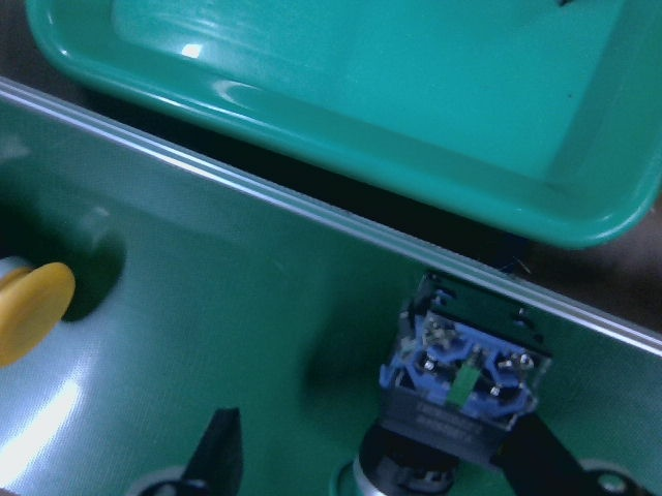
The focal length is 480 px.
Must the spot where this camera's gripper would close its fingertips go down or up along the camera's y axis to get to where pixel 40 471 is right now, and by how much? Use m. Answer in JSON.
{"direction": "down", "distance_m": 0.030}

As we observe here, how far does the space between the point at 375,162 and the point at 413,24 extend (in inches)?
2.33

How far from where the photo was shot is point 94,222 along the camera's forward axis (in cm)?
15.8

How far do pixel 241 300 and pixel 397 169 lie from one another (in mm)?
77

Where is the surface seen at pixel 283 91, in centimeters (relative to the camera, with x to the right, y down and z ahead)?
(-2.1, -6.7, 20.6)

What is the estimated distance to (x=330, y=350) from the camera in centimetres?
15.8

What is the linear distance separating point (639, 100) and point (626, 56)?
0.019 m

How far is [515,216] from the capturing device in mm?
183

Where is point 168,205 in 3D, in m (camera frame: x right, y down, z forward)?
(-0.052, -0.014, 0.153)

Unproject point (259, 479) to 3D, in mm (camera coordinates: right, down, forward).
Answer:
(-27, 84, 175)

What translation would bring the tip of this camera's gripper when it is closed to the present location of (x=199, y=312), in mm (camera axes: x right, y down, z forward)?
(-57, -36, 1)

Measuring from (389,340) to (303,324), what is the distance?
0.028 metres

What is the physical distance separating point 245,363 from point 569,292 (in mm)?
144

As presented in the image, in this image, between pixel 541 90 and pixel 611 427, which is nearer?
pixel 611 427

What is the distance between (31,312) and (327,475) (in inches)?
4.41

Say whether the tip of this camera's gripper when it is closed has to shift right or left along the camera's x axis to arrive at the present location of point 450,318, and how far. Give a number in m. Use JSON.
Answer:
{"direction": "right", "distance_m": 0.020}

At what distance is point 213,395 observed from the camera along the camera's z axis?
16.8 cm

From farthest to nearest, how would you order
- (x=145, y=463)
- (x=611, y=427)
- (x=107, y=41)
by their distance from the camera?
(x=107, y=41) > (x=145, y=463) > (x=611, y=427)

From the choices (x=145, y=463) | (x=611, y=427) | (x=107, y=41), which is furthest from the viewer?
(x=107, y=41)

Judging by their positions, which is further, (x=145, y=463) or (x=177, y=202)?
(x=145, y=463)

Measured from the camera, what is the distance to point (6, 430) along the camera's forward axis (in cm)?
18.4

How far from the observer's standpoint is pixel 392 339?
0.506 feet

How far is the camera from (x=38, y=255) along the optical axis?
6.45 inches

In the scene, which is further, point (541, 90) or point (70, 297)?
point (541, 90)

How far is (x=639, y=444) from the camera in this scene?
5.96 inches

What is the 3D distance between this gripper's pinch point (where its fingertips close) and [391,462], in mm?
24

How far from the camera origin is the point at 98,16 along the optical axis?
7.83 inches
